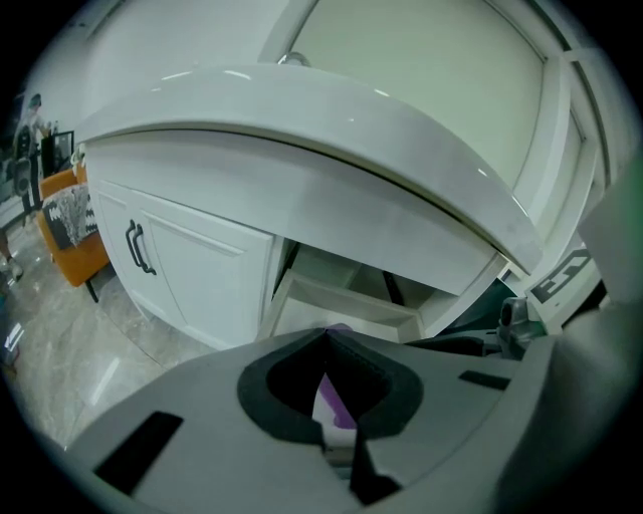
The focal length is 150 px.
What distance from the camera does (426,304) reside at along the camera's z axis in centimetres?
25.4

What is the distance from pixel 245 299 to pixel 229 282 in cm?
3.9

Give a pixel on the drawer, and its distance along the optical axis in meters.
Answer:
(343,300), 0.242 meters

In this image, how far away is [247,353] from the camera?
6.1cm

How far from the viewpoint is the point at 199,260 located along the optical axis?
0.192 meters

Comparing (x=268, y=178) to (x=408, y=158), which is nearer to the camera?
(x=408, y=158)

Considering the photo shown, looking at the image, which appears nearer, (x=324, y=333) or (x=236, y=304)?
(x=324, y=333)

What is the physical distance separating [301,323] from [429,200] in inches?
9.38

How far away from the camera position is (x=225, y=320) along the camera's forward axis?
27.3cm

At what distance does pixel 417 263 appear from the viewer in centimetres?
16.3

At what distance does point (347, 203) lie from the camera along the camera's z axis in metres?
0.135

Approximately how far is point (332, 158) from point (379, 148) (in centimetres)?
4.8

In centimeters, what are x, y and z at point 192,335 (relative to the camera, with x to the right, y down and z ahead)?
(-43.6, 26.9, 37.5)

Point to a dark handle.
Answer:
[136,249]

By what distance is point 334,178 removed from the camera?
0.124m

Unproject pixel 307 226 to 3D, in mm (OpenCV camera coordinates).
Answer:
(-16, -29, 151)

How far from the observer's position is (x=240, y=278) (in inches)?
7.91

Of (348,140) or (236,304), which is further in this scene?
(236,304)

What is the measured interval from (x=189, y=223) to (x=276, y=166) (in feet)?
0.474
